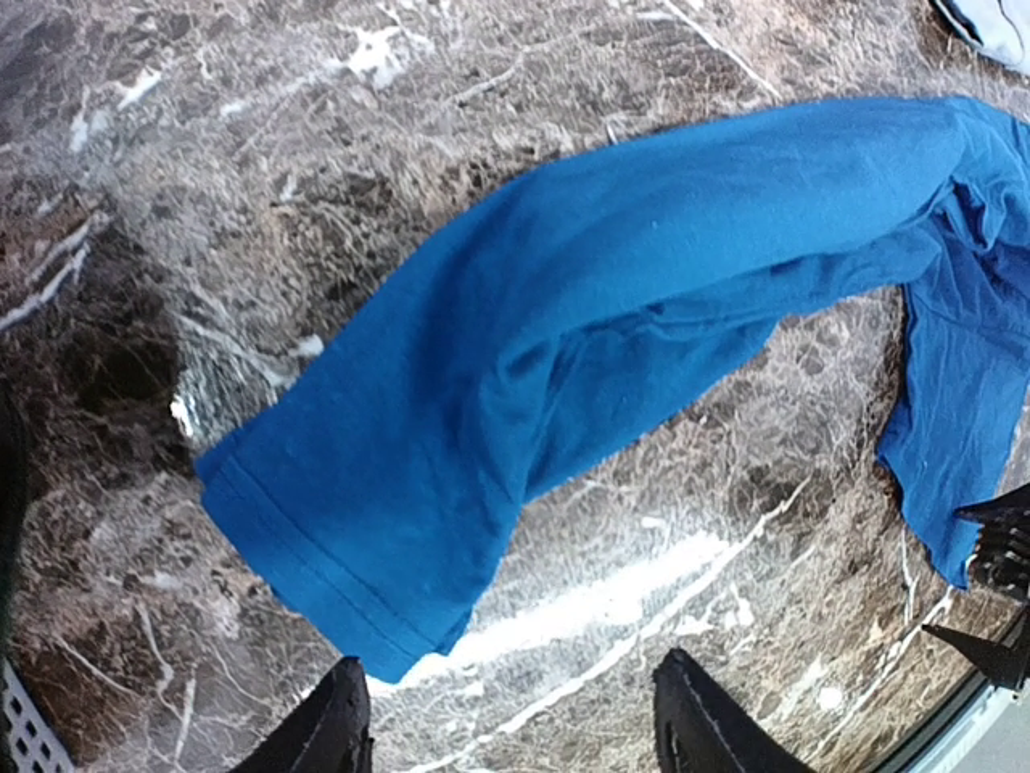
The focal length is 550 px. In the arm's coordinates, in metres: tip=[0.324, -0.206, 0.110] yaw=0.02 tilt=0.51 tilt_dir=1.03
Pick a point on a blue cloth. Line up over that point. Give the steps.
Blue cloth: at (620, 277)
Spot straight below the gripper: (451, 579)
Offset right in the picture ≈ 0.048 m
Offset up in the picture ≈ 0.085 m
Picture right, in the arm's axes = (cos(yaw), sin(yaw)) = (cos(0.02), sin(0.02)) = (1.000, 0.020)
Picture up, in the arm's axes = (-sin(yaw), cos(yaw)) = (-0.020, 1.000)
Move = offset right × picture right + offset up × picture up = 0.048 × (1.000, 0.020) + 0.085 × (-0.020, 1.000) = (0.046, 0.086) m
Goal = tip + move = (0.324, -0.206) + (0.046, 0.086) = (0.370, -0.120) m
Distance to move = √(0.046² + 0.086²) = 0.098 m
Lined up already (within 0.02 m)? 0.098 ≥ 0.02, so no
